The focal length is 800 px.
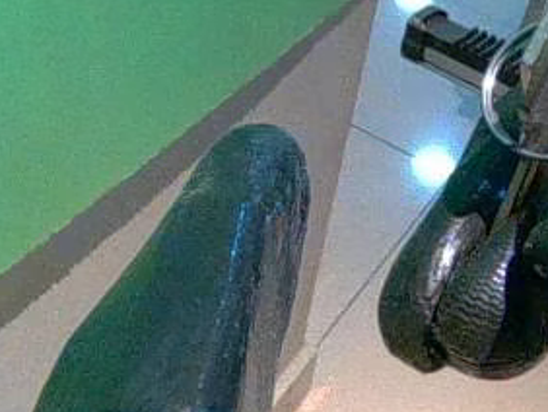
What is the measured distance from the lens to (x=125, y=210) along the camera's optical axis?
46.5cm

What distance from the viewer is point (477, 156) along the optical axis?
12.5 centimetres

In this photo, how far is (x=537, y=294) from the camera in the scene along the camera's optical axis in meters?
0.103

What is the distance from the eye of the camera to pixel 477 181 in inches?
4.69

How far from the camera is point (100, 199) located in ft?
1.422

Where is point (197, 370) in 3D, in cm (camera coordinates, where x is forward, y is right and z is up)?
(6.4, -0.6, -1.3)

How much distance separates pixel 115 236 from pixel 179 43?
129mm

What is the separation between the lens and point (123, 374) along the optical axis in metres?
0.065

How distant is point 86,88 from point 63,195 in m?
0.056

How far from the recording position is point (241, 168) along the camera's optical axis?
3.60 inches

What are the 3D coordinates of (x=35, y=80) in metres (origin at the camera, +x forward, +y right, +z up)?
(0.328, -0.097, 0.051)

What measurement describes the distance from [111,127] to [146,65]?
35mm

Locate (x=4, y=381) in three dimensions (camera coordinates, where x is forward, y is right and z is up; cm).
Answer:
(45.4, -14.5, -9.4)

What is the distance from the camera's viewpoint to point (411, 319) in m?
0.104

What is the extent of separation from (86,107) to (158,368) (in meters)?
0.318

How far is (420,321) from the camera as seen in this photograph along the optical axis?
103 millimetres
